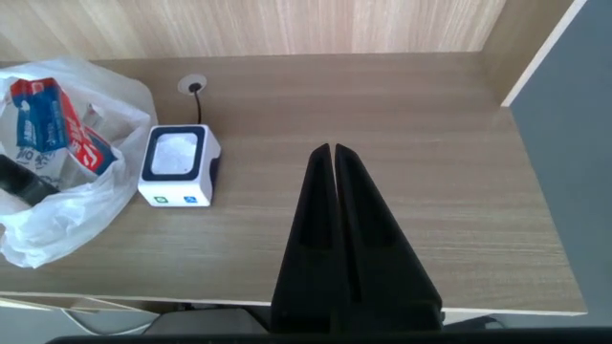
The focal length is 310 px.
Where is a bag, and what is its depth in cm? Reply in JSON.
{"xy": [50, 228], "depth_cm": 40.0}
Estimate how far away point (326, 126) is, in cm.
54.2
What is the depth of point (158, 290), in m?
0.414
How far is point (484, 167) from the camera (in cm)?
48.8
